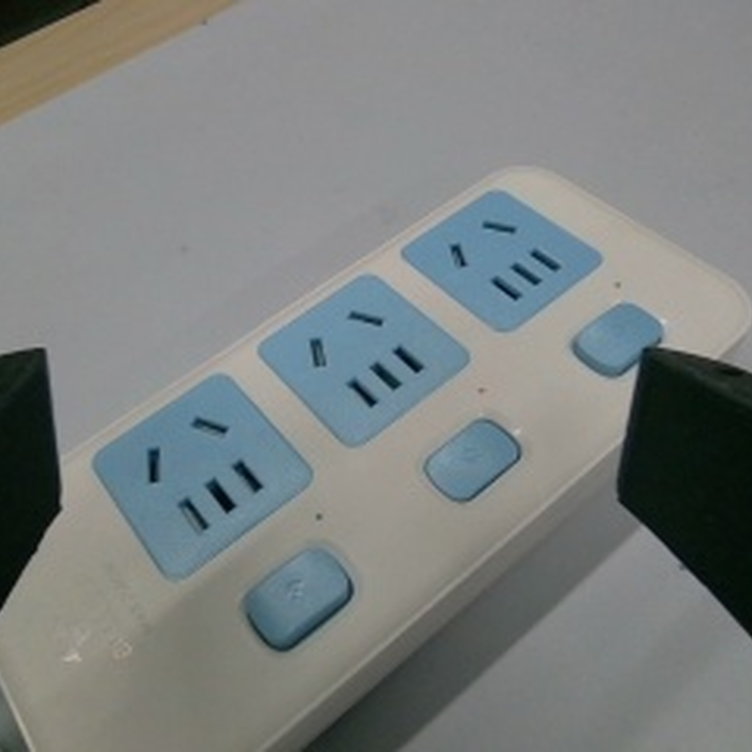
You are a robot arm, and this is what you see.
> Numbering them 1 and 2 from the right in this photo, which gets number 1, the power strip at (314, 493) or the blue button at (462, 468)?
The blue button.
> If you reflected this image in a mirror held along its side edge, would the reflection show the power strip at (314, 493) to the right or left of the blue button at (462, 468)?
Right.
